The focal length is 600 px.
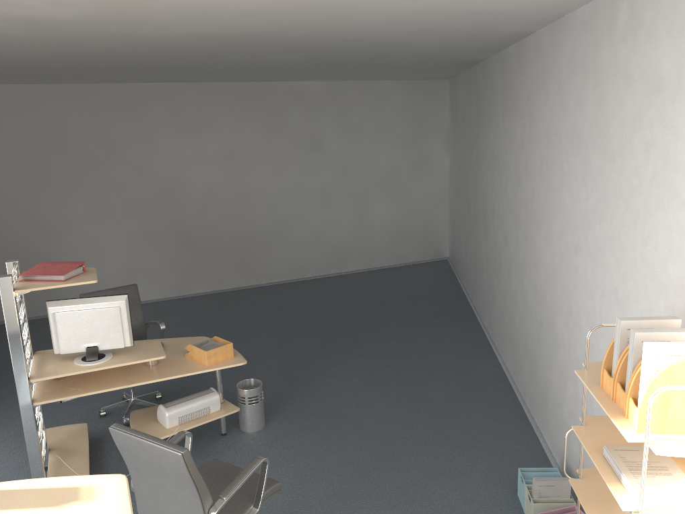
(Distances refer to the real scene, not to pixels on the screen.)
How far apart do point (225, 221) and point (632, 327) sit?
23.5 ft

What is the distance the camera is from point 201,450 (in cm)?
454

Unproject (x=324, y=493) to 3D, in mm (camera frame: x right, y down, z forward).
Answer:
(-120, 1567, 3957)

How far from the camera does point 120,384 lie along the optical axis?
4.01 m

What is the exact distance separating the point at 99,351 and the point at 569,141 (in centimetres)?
343

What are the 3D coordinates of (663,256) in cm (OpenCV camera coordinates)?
(136, 0, 252)

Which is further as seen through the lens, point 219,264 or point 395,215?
point 395,215

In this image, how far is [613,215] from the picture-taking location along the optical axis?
3049 mm

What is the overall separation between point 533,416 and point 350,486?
168 centimetres

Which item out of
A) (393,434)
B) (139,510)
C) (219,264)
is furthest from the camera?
(219,264)

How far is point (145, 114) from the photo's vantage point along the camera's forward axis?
7981 mm

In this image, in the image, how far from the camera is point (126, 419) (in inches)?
195

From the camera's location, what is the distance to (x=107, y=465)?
439 cm

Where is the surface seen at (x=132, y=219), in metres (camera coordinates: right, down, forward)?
(-2.87, -0.51, 8.17)

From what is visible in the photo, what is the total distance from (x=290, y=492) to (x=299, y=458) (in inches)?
16.1

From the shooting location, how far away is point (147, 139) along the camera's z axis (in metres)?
8.05

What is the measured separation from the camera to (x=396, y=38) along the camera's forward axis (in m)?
4.51

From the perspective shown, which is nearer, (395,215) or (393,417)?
(393,417)

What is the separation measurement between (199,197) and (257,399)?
4297mm

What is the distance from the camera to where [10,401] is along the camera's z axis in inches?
216

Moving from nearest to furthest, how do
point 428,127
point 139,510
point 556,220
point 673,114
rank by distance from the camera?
point 673,114 < point 139,510 < point 556,220 < point 428,127

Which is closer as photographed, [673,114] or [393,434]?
[673,114]

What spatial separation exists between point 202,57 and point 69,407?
10.9 feet
